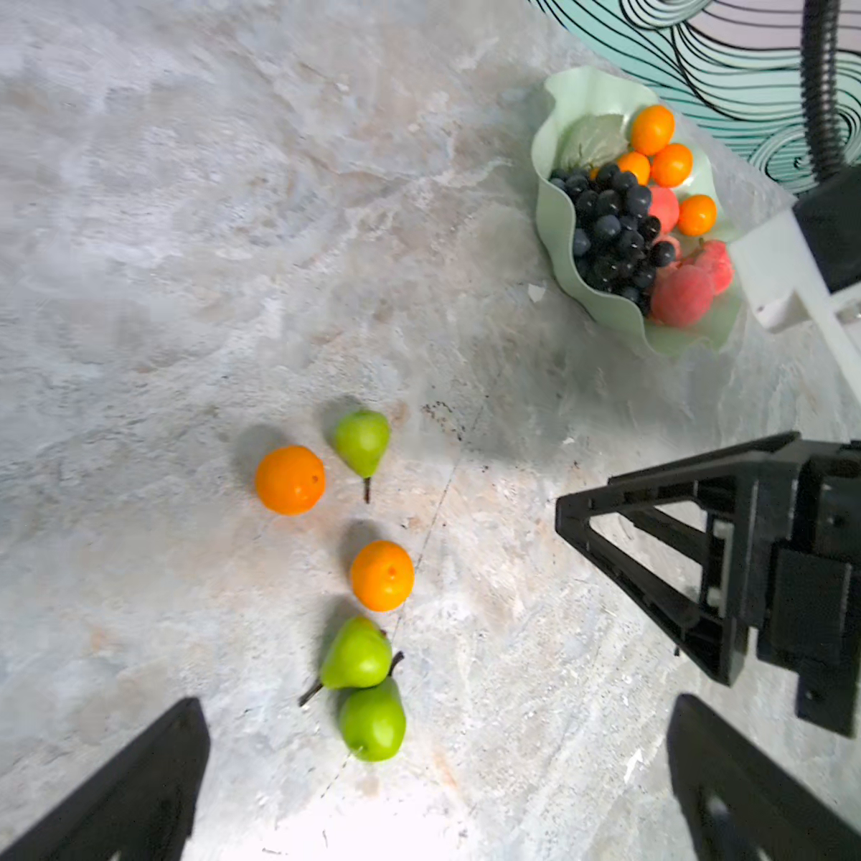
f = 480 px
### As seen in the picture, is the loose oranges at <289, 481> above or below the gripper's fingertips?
Above

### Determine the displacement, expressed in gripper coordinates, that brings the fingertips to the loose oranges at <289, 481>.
Left: 2.6 inches, down: 1.1 inches, forward: 5.2 inches

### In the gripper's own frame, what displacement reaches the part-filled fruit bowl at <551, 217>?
Right: 3.3 inches, up: 2.7 inches, forward: 12.2 inches

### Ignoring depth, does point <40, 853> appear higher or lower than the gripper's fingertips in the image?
Lower

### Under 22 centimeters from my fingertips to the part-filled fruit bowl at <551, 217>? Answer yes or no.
No

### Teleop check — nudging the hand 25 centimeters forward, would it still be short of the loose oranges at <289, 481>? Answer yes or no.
No

